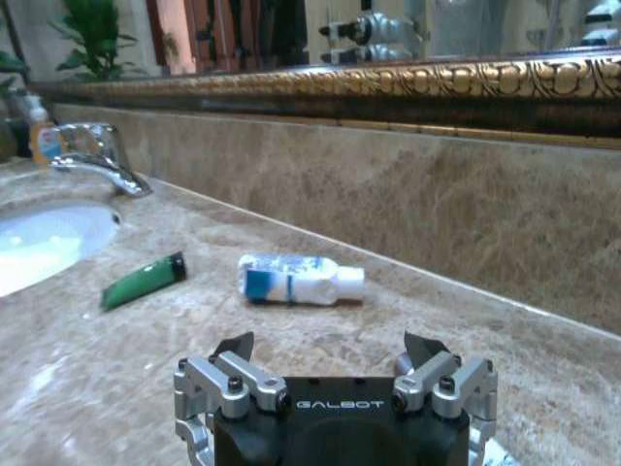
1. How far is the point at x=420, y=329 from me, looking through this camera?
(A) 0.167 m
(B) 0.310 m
(B) 0.310 m
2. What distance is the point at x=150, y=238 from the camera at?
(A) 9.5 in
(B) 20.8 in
(B) 20.8 in
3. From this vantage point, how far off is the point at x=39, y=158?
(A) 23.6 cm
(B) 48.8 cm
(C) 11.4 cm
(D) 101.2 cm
(D) 101.2 cm
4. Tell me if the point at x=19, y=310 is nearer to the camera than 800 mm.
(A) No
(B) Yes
(B) Yes
